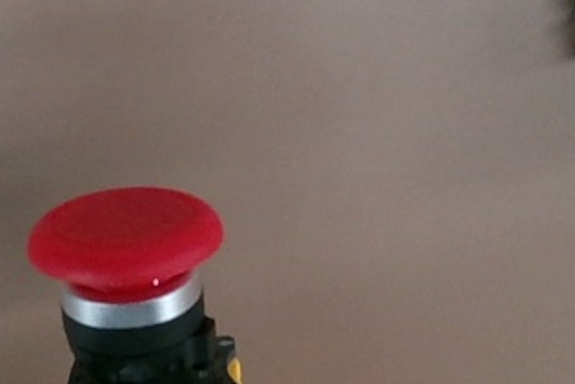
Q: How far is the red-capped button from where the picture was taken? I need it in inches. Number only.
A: 5.2
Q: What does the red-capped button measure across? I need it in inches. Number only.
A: 1.5
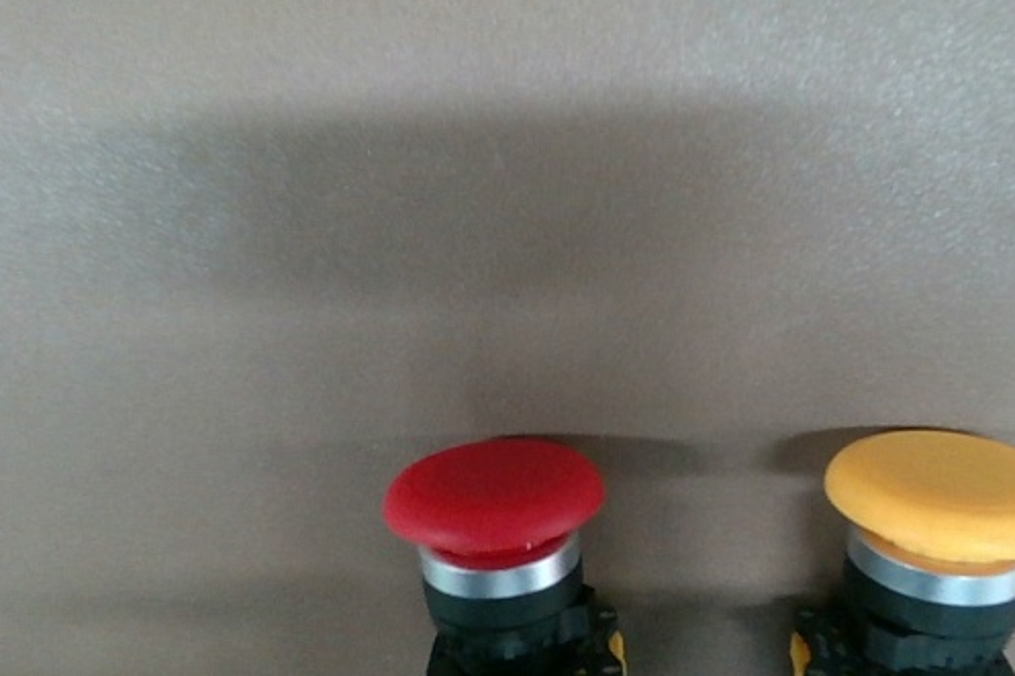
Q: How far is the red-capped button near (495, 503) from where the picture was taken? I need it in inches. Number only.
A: 5.2
